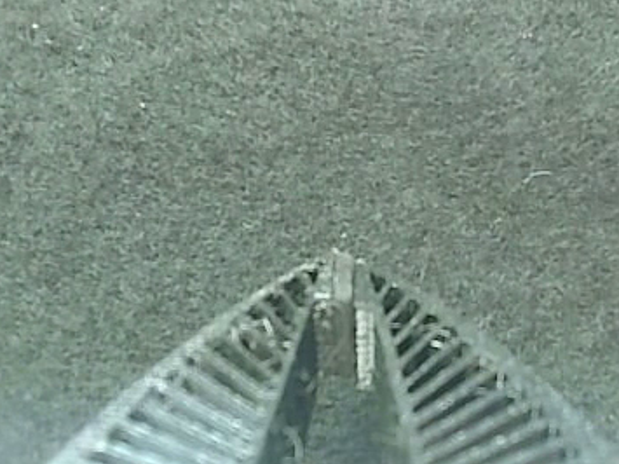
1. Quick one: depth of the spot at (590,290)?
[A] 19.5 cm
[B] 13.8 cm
[B]
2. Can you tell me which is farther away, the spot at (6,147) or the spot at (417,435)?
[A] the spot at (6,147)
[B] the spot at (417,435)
[A]
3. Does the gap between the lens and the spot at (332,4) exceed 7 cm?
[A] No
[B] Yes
[B]
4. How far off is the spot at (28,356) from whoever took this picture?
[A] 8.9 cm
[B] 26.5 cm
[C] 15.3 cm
[C]
